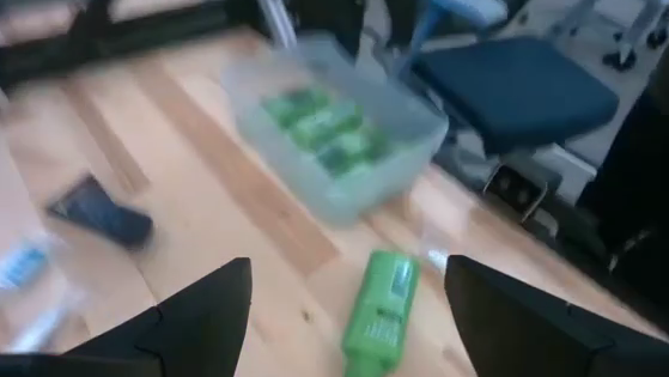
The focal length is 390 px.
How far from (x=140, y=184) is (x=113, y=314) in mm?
123

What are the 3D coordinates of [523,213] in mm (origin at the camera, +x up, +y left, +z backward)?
(-22, -160, -335)

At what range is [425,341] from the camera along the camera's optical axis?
27.0cm

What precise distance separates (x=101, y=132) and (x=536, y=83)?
106.0cm

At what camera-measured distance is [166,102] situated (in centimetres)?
42.2

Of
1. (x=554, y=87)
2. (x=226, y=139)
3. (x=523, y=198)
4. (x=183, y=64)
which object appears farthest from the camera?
(x=554, y=87)

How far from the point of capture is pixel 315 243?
1.039 feet

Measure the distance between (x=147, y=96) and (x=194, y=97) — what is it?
0.051 meters

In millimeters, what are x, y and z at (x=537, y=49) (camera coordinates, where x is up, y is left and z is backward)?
(419, -613, -1203)

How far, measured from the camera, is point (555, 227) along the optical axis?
33.2 cm

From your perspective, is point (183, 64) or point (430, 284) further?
point (183, 64)

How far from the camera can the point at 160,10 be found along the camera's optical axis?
1.719 ft

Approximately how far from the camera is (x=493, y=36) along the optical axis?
1.233 meters

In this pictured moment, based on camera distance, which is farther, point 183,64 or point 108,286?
point 183,64

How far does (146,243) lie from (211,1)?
1.320 feet

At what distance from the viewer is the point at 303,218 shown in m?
0.333

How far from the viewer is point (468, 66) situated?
108.1 centimetres

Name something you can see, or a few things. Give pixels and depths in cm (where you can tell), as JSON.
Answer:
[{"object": "clear bin", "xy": [340, 143]}, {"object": "loose green bottle", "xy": [378, 318], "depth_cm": 25.0}]
